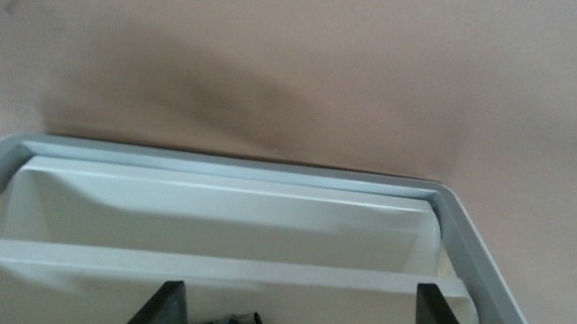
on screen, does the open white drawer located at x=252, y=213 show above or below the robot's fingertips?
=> The open white drawer located at x=252, y=213 appears above the robot's fingertips in the photo.
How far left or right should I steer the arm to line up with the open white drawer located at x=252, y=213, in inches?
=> I'd say 1.5 inches left.
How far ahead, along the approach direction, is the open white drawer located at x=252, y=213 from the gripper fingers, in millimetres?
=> Roughly 92 millimetres.
